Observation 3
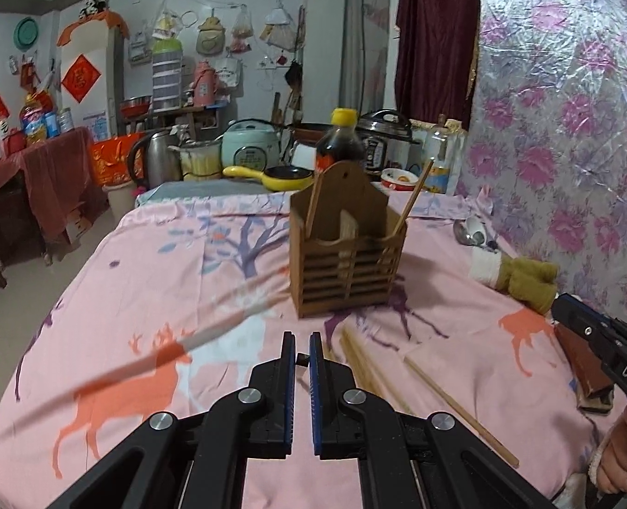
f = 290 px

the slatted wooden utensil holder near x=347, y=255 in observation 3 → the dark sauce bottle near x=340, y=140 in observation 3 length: 15.8 centimetres.
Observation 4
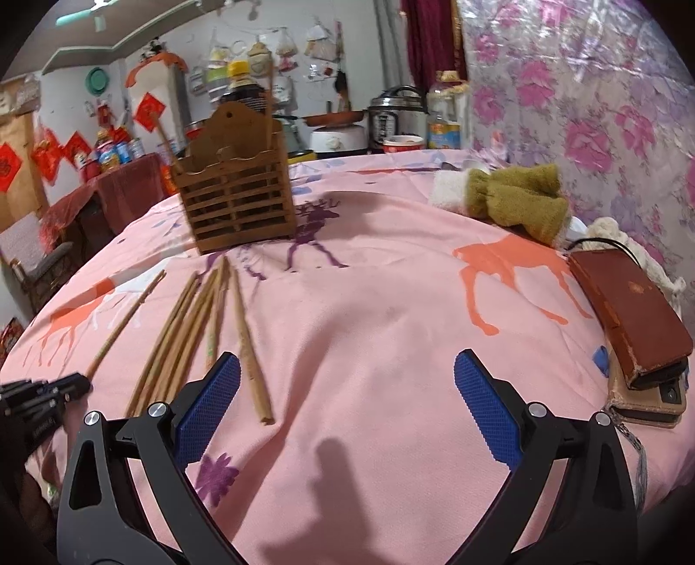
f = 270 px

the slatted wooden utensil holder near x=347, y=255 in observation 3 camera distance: 35.9 centimetres.
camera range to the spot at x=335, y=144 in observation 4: 86.4 centimetres.
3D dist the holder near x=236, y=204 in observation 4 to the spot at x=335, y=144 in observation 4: 68.3 centimetres.
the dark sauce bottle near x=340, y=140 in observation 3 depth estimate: 36.7 centimetres.
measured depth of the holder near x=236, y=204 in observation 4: 30.5 centimetres.
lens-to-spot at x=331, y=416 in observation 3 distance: 7.2 centimetres.
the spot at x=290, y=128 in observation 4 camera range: 88.7 centimetres.
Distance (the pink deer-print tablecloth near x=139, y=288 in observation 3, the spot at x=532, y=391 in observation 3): 61.6 centimetres.
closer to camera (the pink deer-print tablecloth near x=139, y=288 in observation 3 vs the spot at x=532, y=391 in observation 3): The spot at x=532, y=391 in observation 3.
